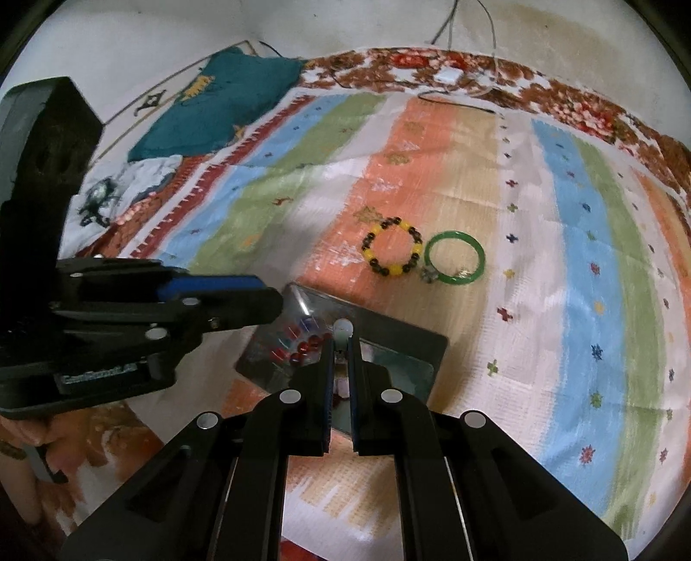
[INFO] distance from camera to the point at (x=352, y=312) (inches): 8.2
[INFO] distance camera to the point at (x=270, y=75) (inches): 26.5
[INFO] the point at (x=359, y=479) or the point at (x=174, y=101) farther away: point at (x=174, y=101)
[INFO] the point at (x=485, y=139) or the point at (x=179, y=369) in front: point at (x=179, y=369)
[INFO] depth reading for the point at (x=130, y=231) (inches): 16.9
